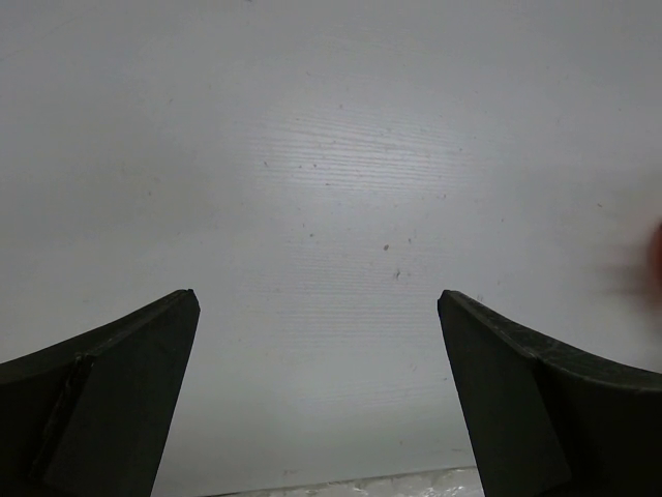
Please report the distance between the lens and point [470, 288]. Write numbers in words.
Thirty-nine centimetres.
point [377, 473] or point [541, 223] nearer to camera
Point [377, 473].
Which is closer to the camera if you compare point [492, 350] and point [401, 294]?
Point [492, 350].
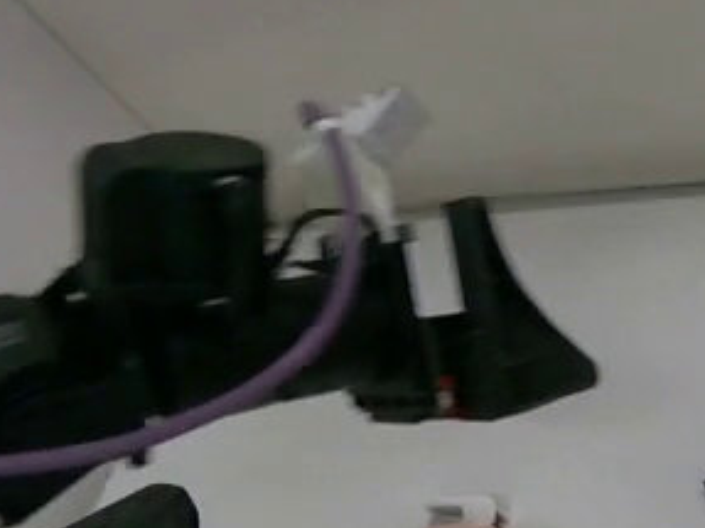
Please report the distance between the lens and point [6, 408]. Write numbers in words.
Thirty-seven centimetres.
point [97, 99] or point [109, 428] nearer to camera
Point [109, 428].
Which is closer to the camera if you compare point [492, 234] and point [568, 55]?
Point [492, 234].
